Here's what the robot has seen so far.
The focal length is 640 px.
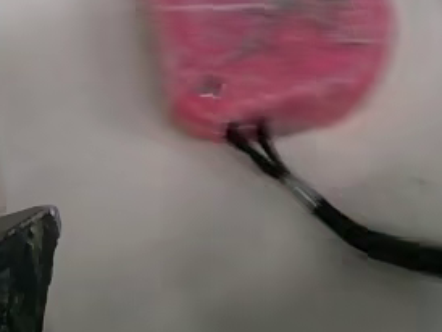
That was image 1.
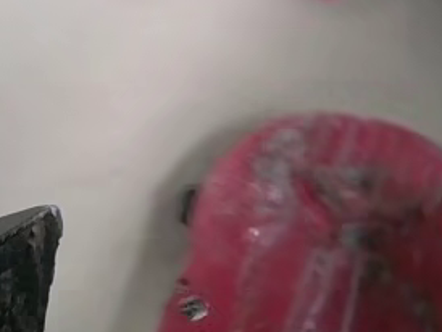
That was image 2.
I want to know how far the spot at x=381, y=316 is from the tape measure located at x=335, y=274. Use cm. About 1.0 cm.
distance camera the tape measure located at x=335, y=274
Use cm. About 10.4 cm.
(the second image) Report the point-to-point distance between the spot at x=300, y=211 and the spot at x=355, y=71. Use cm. About 4.8 cm.
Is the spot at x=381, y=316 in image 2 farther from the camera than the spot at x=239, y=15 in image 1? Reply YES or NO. NO.
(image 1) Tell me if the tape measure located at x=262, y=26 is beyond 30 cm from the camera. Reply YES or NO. NO.
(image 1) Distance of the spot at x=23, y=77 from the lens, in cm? About 14.3 cm.
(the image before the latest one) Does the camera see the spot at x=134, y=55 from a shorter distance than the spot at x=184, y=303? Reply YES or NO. NO.
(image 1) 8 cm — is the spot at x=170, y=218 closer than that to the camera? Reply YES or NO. NO.
